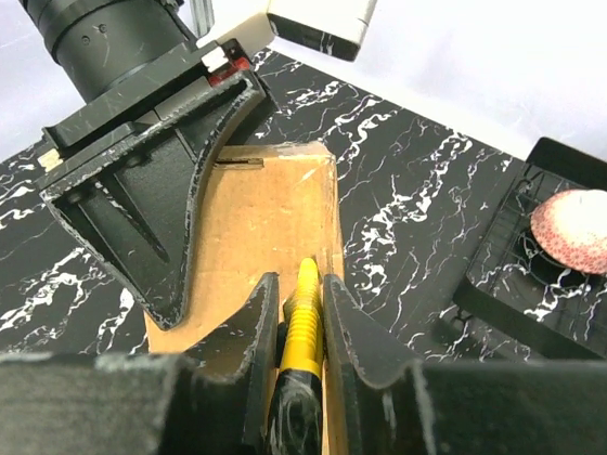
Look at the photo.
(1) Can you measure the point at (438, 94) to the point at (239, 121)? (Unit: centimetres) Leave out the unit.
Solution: 59.6
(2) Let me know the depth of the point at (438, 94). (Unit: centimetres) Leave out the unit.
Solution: 69.1
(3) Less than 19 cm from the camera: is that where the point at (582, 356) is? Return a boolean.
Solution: false
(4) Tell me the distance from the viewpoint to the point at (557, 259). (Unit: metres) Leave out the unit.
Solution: 0.507
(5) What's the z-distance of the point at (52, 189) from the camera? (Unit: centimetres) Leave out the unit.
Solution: 17.0
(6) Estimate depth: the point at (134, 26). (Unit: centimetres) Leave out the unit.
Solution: 18.1
